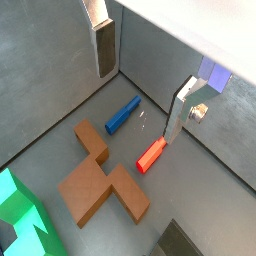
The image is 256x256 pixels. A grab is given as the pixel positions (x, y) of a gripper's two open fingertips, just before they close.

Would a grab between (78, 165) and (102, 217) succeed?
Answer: Yes

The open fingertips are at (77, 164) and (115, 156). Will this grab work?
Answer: Yes

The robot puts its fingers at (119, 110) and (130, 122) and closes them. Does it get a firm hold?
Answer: Yes

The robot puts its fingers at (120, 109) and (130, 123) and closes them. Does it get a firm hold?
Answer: Yes

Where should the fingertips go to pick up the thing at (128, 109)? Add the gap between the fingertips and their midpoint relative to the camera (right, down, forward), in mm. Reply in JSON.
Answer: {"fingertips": [[117, 104], [131, 131]], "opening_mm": 68, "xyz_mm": [-1, -21, 360]}

